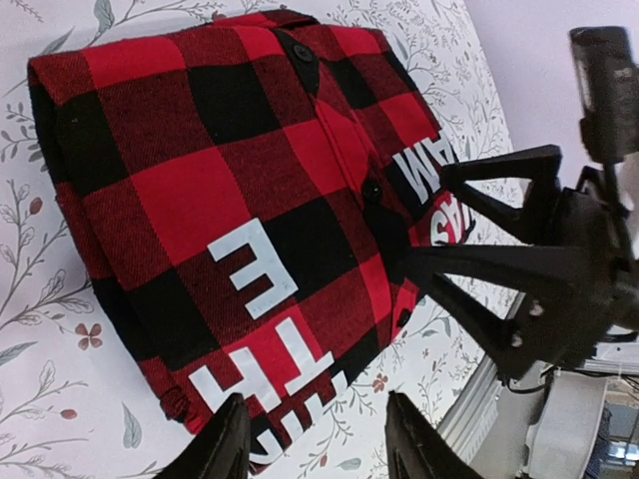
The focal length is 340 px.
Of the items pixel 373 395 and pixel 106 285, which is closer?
pixel 106 285

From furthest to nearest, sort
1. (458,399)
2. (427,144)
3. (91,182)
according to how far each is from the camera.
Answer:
1. (458,399)
2. (427,144)
3. (91,182)

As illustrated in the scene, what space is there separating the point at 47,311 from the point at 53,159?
0.229ft

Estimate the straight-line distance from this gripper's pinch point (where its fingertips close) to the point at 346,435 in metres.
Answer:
0.17

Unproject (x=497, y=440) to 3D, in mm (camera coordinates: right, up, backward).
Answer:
(312, -354, -456)

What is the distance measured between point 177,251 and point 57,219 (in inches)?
2.57

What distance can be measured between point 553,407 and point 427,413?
58.5 cm

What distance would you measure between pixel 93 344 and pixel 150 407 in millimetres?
44

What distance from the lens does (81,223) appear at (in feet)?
0.34

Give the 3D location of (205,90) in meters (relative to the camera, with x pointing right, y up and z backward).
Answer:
(-0.047, 0.061, -0.129)

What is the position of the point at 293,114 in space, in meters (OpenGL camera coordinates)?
(-0.011, 0.058, -0.156)

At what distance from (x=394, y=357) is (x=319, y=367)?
134 mm

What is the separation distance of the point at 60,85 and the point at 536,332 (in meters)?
0.20

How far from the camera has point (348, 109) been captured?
0.581 ft

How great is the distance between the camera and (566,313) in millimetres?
97

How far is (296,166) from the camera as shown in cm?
15.6

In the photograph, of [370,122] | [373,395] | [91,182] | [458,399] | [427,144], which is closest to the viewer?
[91,182]

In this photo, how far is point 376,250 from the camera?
18.1cm

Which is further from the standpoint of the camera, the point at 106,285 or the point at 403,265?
the point at 403,265

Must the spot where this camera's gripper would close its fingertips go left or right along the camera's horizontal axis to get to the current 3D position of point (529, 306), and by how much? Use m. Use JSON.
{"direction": "right", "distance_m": 0.083}

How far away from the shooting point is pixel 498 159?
179mm

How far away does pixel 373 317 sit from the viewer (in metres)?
0.18

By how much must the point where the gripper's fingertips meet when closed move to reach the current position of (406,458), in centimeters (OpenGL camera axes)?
(2.2, -0.3, 2.5)

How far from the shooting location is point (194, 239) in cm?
12.6

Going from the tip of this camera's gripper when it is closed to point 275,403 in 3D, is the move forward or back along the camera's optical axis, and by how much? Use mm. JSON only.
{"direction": "forward", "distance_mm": 49}

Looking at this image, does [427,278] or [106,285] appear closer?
[106,285]

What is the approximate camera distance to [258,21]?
0.18 m
